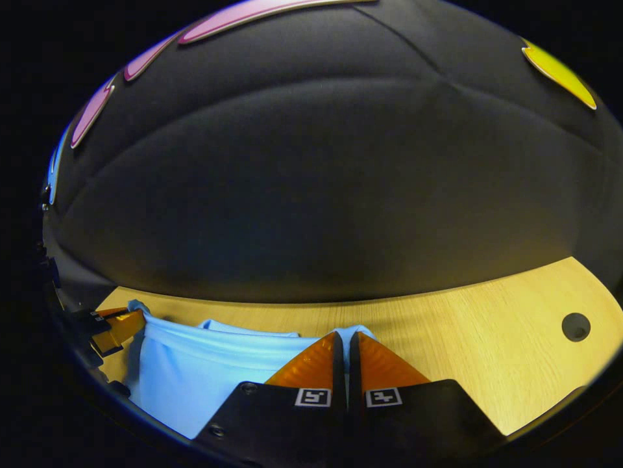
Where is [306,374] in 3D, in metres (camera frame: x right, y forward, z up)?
(-0.006, 0.081, -0.077)

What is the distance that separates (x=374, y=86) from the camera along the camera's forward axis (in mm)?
86

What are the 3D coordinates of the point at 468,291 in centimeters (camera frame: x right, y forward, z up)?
(19.4, 19.7, -8.2)

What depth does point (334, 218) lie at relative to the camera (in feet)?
0.528

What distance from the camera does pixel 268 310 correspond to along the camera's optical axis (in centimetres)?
26.7

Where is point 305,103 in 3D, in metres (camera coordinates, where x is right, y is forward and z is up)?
(-0.007, 0.101, 0.087)

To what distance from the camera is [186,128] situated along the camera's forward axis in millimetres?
112

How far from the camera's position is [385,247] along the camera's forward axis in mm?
177

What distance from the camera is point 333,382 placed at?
0.072 m

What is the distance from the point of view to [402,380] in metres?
0.066

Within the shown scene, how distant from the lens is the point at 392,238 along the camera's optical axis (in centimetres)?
16.8

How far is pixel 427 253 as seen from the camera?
17.6cm

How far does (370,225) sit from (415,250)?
0.056 m
